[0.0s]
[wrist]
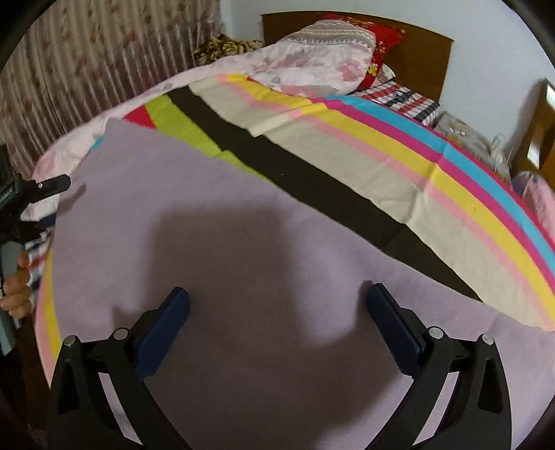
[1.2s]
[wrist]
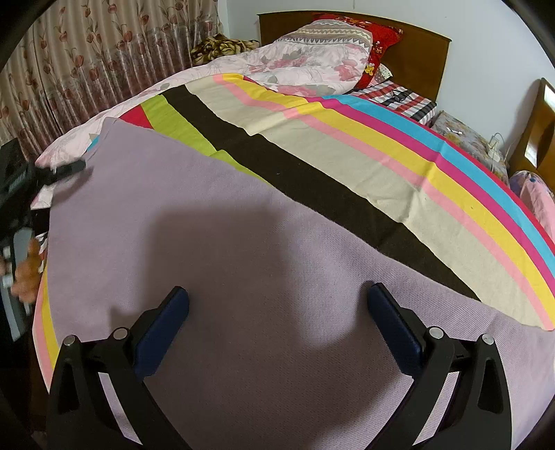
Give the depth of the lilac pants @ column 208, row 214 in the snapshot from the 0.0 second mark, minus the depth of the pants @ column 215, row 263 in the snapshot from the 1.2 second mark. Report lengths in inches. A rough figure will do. 1
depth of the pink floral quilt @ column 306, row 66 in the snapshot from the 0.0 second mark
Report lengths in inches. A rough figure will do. 30
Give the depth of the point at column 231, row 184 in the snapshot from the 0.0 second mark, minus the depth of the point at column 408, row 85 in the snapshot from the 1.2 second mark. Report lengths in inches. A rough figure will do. -30
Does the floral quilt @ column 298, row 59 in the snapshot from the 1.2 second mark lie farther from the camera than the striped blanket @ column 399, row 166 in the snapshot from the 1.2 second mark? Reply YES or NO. YES
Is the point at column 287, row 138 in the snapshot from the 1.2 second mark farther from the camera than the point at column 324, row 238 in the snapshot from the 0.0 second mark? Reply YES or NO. YES
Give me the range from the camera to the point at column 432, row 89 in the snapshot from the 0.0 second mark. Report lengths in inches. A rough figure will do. 32
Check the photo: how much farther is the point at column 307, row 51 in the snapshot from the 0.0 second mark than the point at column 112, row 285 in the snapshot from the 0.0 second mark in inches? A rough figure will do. 27
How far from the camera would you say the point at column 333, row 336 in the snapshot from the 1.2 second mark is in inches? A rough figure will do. 4
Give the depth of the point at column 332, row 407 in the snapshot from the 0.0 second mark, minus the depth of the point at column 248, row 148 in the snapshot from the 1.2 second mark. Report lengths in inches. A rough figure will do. -5
